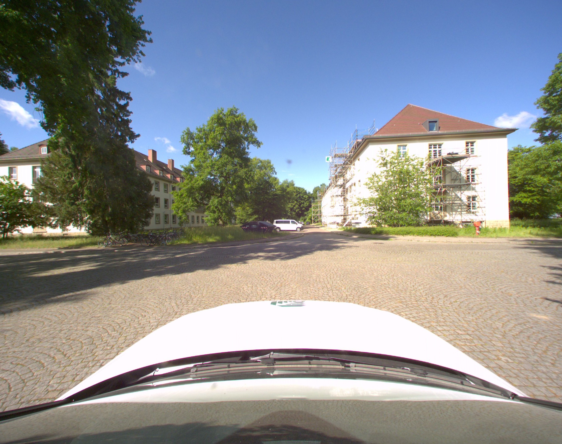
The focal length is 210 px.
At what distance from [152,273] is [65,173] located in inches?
894

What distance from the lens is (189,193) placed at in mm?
36320

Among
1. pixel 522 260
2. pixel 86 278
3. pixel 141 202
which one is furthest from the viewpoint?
pixel 141 202

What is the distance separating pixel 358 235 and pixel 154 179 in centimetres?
4298

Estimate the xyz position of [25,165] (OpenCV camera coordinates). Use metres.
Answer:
(-39.11, -8.19, 31.70)

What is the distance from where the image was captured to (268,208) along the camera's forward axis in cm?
5611

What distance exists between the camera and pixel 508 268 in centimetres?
616

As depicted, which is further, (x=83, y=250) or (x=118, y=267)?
(x=83, y=250)

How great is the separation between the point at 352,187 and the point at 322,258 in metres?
31.5

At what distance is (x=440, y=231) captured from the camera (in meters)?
16.5

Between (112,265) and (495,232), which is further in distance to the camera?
(495,232)

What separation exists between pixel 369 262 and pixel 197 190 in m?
34.5

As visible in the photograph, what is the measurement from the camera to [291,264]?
7324 millimetres

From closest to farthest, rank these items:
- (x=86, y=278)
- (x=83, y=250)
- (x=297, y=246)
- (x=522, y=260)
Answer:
(x=86, y=278) < (x=522, y=260) < (x=297, y=246) < (x=83, y=250)

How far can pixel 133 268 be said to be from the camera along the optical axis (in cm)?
755

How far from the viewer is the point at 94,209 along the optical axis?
805 inches

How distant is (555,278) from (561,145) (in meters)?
20.7

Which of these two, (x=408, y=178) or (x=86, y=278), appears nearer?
(x=86, y=278)

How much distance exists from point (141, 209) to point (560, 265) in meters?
33.5

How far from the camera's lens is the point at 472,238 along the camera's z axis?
14.8 m

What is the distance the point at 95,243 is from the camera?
1755 cm

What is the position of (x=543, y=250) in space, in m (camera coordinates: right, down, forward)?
(10.88, 1.26, 8.86)

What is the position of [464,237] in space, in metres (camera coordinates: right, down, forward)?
(13.17, 1.20, 15.40)
